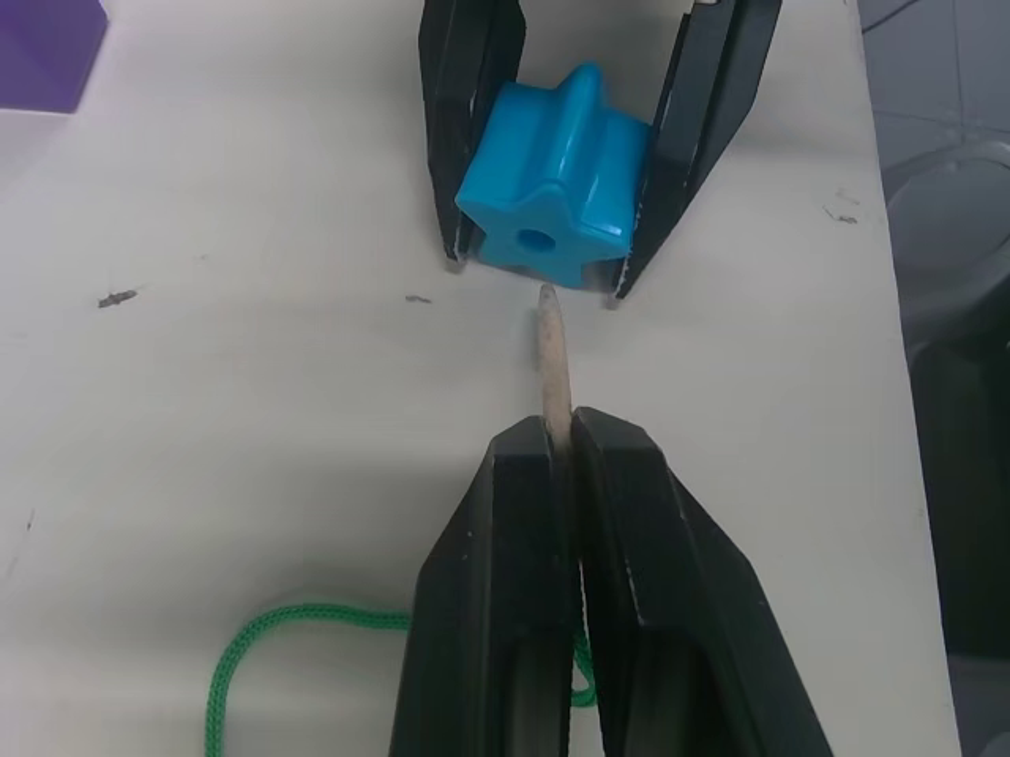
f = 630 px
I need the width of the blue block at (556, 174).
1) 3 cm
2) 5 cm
1) 3 cm
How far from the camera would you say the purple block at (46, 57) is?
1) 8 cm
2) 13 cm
2) 13 cm
